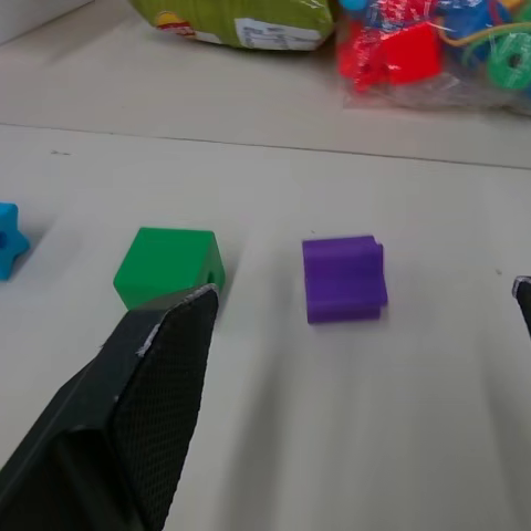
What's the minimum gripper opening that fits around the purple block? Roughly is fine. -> 30 millimetres
